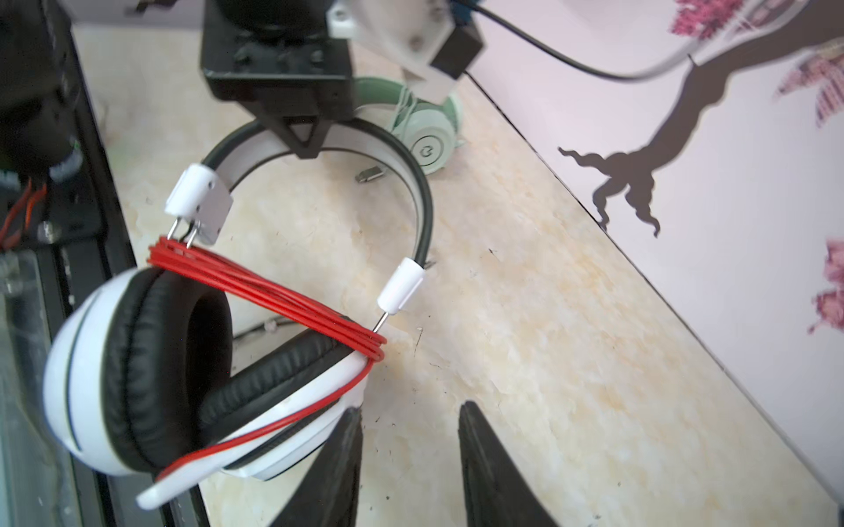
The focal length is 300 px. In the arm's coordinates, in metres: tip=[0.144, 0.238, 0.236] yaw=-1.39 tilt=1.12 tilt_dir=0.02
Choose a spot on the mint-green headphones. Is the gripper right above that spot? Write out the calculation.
Mint-green headphones: at (423, 123)
Where the gripper would land: (331, 457)
Error right in the picture: about 0.065 m
Error up in the picture: about 0.364 m
Picture right, in the arm's axes = (cos(yaw), sin(yaw)) = (cos(-1.39), sin(-1.39)) = (0.180, -0.984)
Picture up, in the arm's axes = (-sin(yaw), cos(yaw)) = (0.984, 0.180)
Move = error right * picture right + error up * picture up = 0.065 * (0.180, -0.984) + 0.364 * (0.984, 0.180) = (0.370, 0.002) m
Target = tip + move = (0.144, 0.238) + (0.370, 0.002) = (0.514, 0.240) m
Length of the move = sqrt(0.370^2 + 0.002^2) = 0.370 m
Lined up (within 0.02 m)? 0.370 >= 0.02, so no
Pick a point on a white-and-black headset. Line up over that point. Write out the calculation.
White-and-black headset: at (145, 399)
Where the gripper would land: (331, 457)
Error right in the picture: about -0.094 m
Error up in the picture: about 0.011 m
Picture right, in the arm's axes = (cos(yaw), sin(yaw)) = (cos(-1.39), sin(-1.39)) = (0.180, -0.984)
Picture up, in the arm's axes = (-sin(yaw), cos(yaw)) = (0.984, 0.180)
Move = error right * picture right + error up * picture up = -0.094 * (0.180, -0.984) + 0.011 * (0.984, 0.180) = (-0.006, 0.094) m
Target = tip + move = (0.144, 0.238) + (-0.006, 0.094) = (0.138, 0.332) m
Length of the move = sqrt((-0.006)^2 + 0.094^2) = 0.094 m
Lined up before the move (within 0.02 m)? 0.094 >= 0.02, so no
